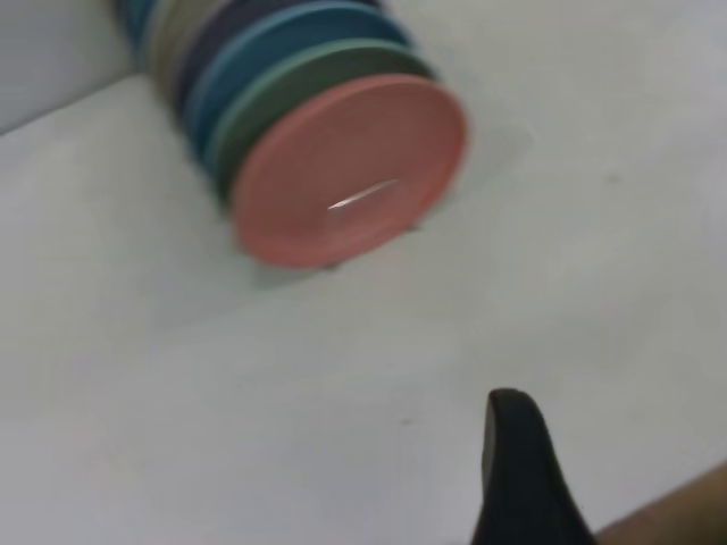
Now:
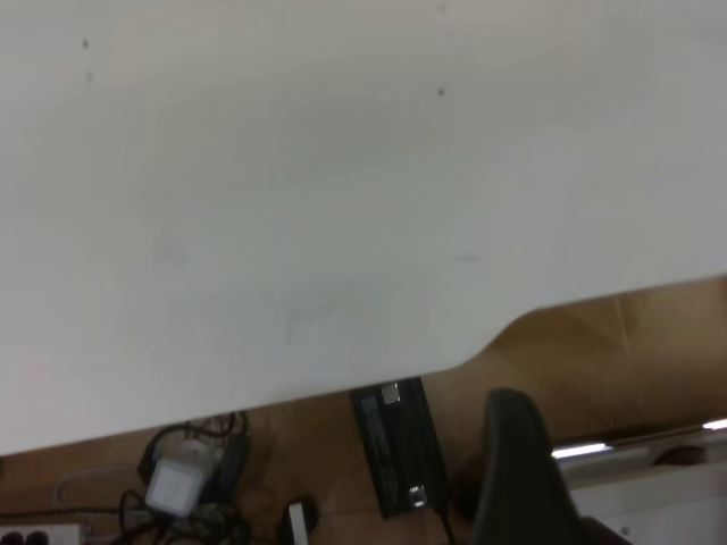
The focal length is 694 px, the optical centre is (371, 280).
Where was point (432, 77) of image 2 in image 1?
[387, 415]
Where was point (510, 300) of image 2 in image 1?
out of view
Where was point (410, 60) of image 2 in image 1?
[369, 407]
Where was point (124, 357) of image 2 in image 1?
out of view
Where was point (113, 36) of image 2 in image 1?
[156, 451]
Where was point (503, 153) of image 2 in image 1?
[453, 457]
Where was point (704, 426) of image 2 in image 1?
out of view
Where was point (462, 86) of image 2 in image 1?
[410, 416]
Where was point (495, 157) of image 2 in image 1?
[448, 461]
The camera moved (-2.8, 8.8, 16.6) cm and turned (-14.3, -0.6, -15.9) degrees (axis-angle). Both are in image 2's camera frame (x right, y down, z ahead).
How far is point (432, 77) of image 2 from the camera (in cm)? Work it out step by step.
Match in image 1: (387, 415)
Lens distortion: small
Corrected for the turn = (387, 415) rotated by (14.3, 0.6, 15.9) degrees = (381, 243)
Disparity in y = 243 − 77 = 166 px
Pixels from centre = 243 − 280 = -37 px
Depth = (focal length × move down − pixels from centre × move ahead) / disparity = (694 × 8.8 − (-37) × 16.6) / 166 = (6107.2 − (-614.2)) / 166 = 6721.4 / 166 = 40.5 cm
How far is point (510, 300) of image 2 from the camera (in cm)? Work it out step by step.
Match in image 1: out of view, so can't triangulate
Depth ≈ 39.4 cm
